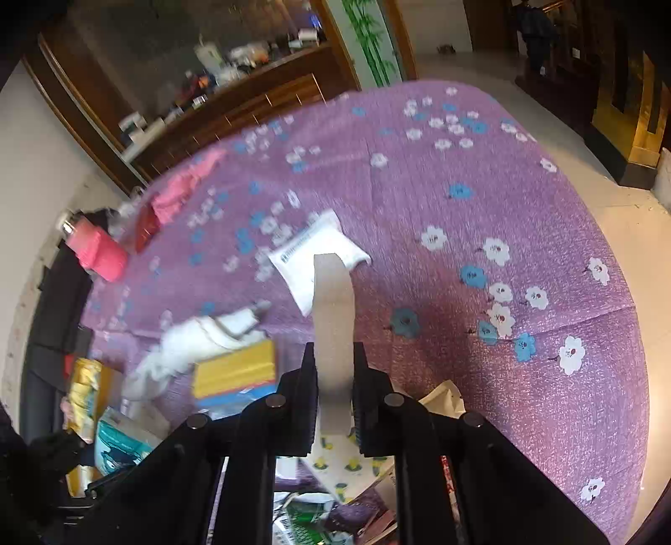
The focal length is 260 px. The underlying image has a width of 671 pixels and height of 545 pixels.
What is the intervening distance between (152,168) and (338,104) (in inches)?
50.05

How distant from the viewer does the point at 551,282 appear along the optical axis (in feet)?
0.47

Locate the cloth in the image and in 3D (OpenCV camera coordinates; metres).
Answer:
(482, 201), at (0.136, -0.075, 0.202)

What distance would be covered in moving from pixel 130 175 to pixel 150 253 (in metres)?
1.45

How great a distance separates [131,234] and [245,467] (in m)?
0.64

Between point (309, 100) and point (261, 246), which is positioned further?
point (309, 100)

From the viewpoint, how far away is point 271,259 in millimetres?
247

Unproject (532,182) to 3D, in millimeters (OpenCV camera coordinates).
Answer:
(198, -101, 188)

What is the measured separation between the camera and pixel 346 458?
11.9 cm

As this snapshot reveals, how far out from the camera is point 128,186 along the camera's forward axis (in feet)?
3.88

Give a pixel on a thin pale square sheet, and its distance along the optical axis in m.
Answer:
[333,318], 0.077 m

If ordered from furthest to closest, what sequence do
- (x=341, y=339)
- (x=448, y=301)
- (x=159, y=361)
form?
1. (x=159, y=361)
2. (x=448, y=301)
3. (x=341, y=339)

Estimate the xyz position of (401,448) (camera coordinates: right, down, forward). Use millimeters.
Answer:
(17, 42, 53)

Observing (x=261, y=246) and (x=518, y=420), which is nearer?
(x=518, y=420)

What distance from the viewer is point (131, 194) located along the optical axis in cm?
120.5

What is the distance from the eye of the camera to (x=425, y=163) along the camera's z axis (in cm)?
25.3

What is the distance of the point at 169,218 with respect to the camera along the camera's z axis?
0.40 meters

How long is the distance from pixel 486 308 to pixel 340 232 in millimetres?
137

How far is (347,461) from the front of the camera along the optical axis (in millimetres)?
118
